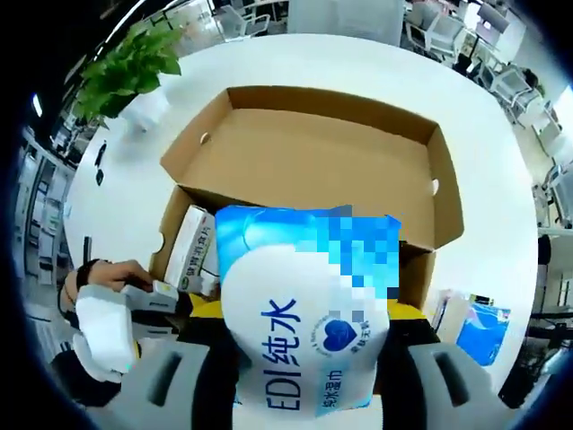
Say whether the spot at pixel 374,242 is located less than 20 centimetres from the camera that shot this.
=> yes
